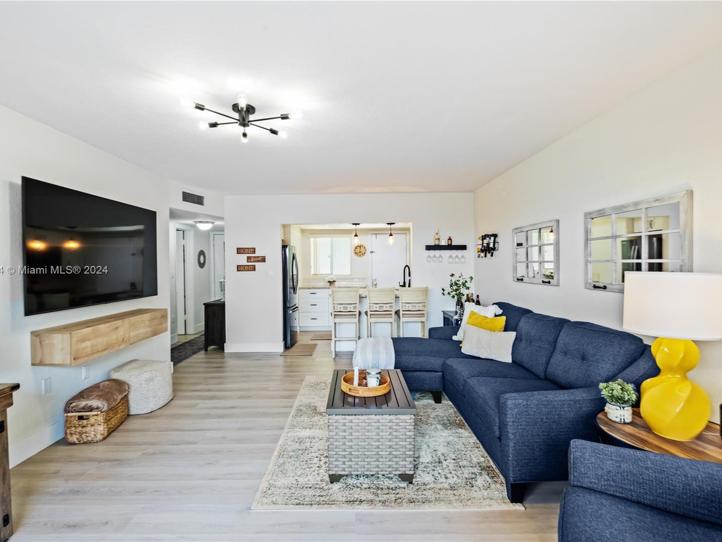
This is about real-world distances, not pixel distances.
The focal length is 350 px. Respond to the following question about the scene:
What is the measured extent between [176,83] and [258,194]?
3.50 meters

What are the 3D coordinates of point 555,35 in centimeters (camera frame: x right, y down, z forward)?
(94, -114, 173)

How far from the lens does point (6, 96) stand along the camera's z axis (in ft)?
7.43

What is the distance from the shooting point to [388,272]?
7902mm

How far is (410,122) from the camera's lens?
2798 millimetres

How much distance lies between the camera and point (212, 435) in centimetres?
291

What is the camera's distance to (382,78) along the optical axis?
2109 mm

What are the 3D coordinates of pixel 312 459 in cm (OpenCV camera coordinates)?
(-35, 136, 252)

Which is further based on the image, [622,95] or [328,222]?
[328,222]

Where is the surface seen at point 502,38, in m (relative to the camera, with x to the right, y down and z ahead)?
(0.69, -1.14, 1.74)

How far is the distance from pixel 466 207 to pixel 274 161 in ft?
10.7

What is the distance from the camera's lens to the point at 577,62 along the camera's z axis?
198 centimetres

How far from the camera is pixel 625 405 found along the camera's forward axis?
72.3 inches

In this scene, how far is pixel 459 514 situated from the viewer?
200cm

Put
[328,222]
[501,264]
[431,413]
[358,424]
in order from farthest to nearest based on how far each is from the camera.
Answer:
[328,222]
[501,264]
[431,413]
[358,424]

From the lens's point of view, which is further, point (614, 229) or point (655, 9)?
point (614, 229)

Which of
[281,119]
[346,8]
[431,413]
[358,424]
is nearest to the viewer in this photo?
[346,8]

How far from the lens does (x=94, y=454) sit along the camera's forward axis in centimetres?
263

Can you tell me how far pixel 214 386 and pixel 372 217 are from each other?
3.28 meters

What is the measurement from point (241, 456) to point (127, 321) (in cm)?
173

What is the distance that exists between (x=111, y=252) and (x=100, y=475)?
1.87m

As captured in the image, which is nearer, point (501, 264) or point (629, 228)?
point (629, 228)

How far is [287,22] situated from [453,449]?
9.45 feet
